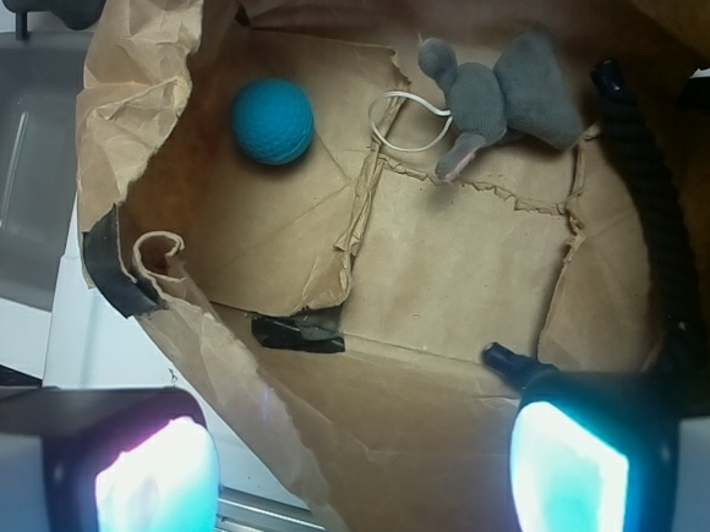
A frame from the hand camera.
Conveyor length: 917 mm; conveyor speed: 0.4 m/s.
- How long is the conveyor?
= 917 mm
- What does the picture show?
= A gripper's view down into a creased brown paper container holding a blue textured ball, a grey plush toy with a white loop, and a black rope-like object.
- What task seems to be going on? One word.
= Picking
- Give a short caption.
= A blue ball, a grey plush toy and a black rope-like object lie in a brown paper container.
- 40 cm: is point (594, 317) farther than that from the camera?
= Nope
